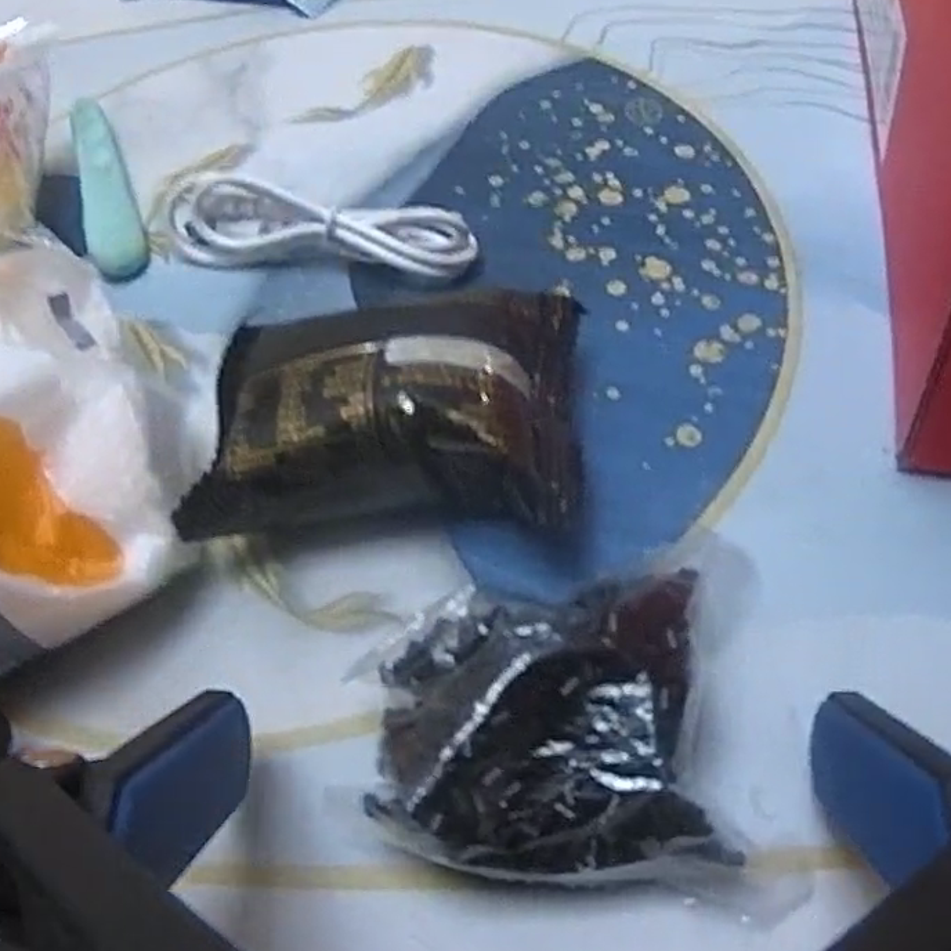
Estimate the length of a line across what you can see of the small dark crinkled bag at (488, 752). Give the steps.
True size ≈ 4.5 cm
Endpoints: (377, 765), (686, 730)
Size in pixels = √((686 − 377)² + (765 − 730)²) = 311 px
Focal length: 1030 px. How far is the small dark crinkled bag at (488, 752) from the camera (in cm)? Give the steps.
Depth = focal length × true size ÷ size in pixels = 1030 × 4.5 ÷ 311 = 14.9 cm
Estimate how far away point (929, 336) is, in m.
0.175
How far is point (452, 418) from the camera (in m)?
0.171
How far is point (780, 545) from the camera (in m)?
0.186
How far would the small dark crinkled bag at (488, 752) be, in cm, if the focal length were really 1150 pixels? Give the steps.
Depth = focal length × true size ÷ size in pixels = 1150 × 4.5 ÷ 311 = 16.6 cm
